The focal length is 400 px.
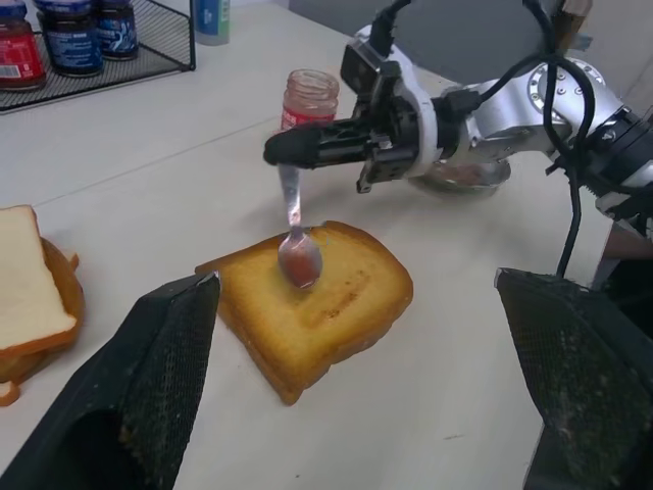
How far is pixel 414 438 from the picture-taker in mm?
232

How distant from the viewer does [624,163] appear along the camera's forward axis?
0.901ft

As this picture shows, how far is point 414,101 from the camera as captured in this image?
0.885 ft

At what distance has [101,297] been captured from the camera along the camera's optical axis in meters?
0.27

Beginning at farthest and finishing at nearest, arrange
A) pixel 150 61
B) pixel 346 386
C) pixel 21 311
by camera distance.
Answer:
pixel 150 61 → pixel 346 386 → pixel 21 311

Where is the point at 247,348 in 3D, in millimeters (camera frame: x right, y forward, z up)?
(-47, 248, -61)

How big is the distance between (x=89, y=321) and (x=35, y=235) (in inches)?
2.39

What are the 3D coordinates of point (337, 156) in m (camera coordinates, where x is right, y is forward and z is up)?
(0.008, 0.279, 0.063)

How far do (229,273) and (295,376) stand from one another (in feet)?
0.28

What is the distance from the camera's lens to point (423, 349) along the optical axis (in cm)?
27.9

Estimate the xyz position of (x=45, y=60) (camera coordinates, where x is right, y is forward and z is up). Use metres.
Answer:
(-0.334, 0.481, 0.225)

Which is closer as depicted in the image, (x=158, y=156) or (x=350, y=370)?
(x=350, y=370)

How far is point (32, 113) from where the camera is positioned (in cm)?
40.7

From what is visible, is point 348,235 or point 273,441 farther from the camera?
point 348,235

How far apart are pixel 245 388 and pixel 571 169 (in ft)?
0.91

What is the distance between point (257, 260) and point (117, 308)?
95 millimetres

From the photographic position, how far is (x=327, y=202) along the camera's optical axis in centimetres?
38.4

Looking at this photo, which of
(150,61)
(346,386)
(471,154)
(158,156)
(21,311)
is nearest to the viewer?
(21,311)

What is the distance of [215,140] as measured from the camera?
433 mm

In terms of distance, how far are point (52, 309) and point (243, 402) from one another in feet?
0.37

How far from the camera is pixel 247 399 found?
23.2 centimetres

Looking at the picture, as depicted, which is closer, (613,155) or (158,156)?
(613,155)

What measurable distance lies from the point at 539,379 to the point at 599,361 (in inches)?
0.79
